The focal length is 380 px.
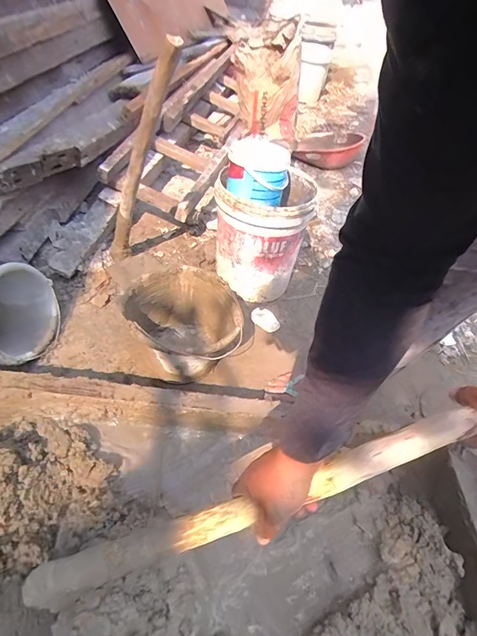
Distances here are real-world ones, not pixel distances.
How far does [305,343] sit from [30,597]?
2.936 ft

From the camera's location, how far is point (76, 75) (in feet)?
5.444

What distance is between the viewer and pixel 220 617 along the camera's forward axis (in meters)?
0.626

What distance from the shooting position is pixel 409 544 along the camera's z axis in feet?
2.292

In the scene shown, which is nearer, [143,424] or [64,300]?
[143,424]

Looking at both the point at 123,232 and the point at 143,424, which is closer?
the point at 143,424

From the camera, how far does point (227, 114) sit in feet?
7.853

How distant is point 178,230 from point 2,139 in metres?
0.645

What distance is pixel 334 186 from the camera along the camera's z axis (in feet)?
6.472

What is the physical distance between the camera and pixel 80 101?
4.907 ft

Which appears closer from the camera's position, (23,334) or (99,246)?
(23,334)

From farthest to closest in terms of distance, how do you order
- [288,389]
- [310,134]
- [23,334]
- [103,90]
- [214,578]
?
[310,134] > [103,90] > [23,334] > [288,389] > [214,578]

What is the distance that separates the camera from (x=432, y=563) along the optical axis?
678 millimetres

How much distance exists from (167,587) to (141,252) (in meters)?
1.040

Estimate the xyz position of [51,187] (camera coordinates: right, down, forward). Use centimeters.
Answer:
(-65.9, -46.2, 132.3)

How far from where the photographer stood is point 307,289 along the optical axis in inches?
54.15

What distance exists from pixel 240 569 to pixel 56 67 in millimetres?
1912

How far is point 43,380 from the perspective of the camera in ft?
2.701

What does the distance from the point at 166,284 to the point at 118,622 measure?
0.731 m

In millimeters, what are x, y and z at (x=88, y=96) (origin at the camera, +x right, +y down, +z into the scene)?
(-617, -909, 1544)

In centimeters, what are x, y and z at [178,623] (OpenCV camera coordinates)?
(-9.2, 47.0, 57.7)

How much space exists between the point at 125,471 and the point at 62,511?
12.8 cm

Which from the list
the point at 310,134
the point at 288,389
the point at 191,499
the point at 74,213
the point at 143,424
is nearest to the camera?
the point at 191,499
